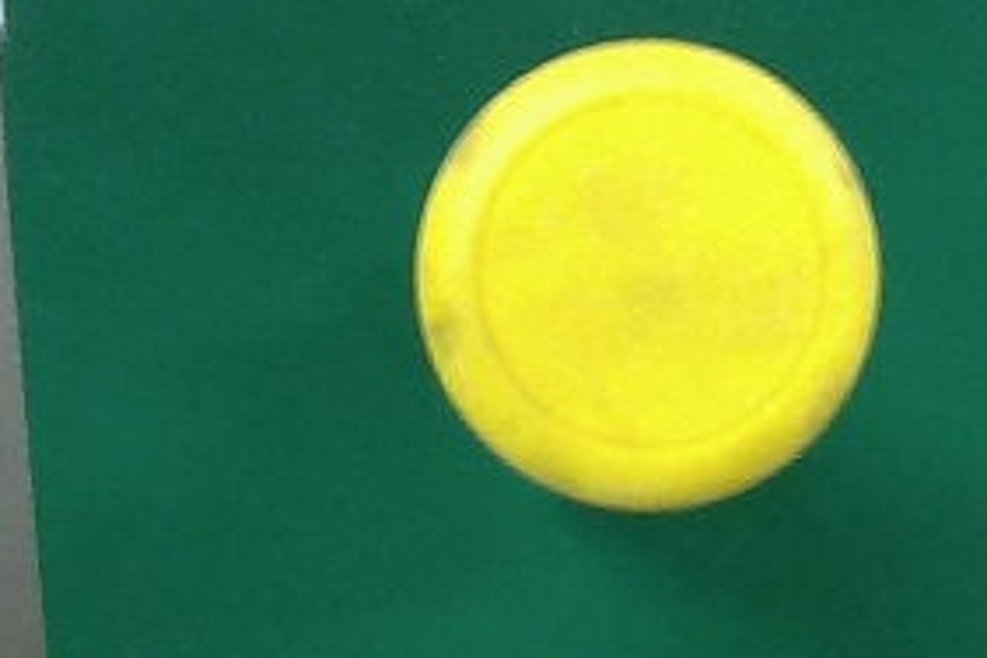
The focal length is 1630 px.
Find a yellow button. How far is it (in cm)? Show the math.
Position in the image: (649, 236)
Edge pixels: (647, 40), (647, 509)
Size in the image = 509 - 40 = 469 px
Physical size ≈ 4.7 cm
Depth = focal length · physical size / size in the image = 1630 · 4.7 / 469 = 16.3 cm
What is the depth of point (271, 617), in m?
0.21
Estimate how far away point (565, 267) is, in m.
0.16
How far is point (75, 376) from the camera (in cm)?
20.3
